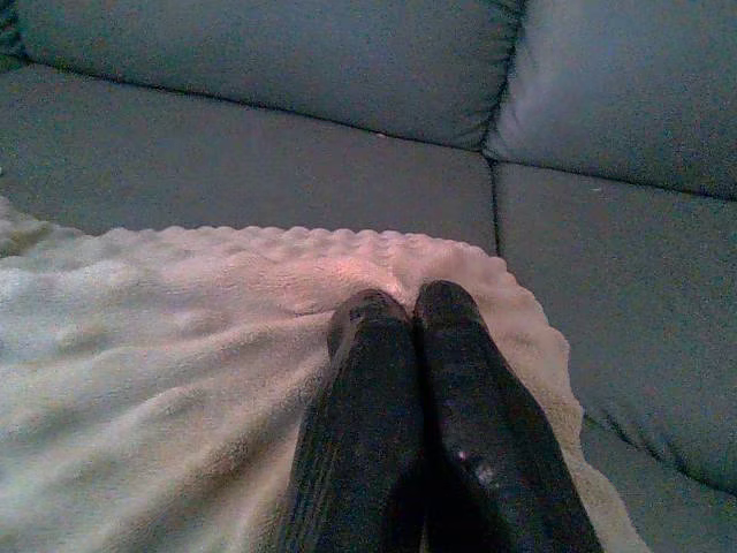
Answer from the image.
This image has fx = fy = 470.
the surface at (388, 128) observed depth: 508 mm
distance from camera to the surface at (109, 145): 422 mm
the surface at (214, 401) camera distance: 92 mm
